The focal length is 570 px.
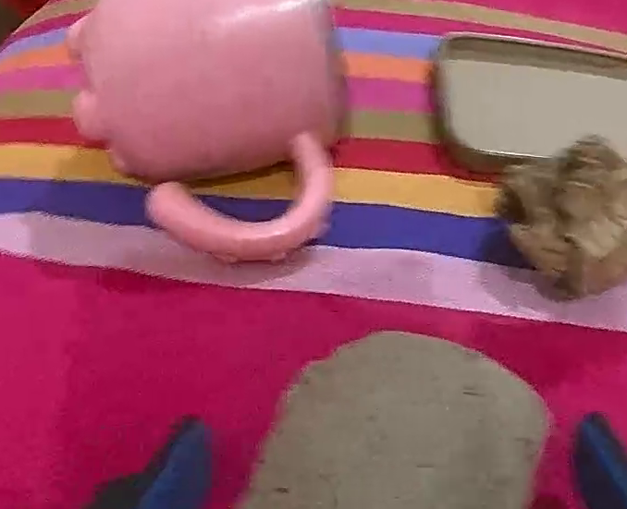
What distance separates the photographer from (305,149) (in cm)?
15.9

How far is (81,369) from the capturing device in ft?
0.45

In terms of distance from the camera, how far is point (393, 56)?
0.22 m

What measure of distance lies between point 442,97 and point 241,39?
0.09m

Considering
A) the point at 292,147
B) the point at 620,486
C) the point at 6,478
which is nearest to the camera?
the point at 620,486

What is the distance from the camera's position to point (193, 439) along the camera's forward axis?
102 millimetres

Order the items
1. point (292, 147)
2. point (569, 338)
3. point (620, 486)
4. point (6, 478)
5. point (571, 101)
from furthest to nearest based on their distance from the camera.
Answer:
point (571, 101) → point (292, 147) → point (569, 338) → point (6, 478) → point (620, 486)

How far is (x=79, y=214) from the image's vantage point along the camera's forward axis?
6.80 inches

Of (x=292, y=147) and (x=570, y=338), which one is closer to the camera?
(x=570, y=338)

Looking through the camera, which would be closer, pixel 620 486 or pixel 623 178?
pixel 620 486

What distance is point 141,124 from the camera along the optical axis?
14.9cm

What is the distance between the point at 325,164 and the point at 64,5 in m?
0.23

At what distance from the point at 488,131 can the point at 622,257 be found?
7.8 cm

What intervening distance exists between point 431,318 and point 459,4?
0.18 metres

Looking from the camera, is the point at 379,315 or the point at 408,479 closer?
the point at 408,479

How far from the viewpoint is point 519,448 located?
9.9 centimetres

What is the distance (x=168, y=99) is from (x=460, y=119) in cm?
10.2

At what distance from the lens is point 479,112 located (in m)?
0.20

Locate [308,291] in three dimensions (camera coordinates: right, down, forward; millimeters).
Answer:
(-1, 10, 152)

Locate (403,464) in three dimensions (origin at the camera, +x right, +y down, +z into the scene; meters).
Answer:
(0.015, 0.037, 0.096)

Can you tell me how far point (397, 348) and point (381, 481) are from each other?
3.0cm

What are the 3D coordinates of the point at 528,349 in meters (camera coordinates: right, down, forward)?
(0.054, 0.024, 0.137)

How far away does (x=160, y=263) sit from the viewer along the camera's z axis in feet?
0.52
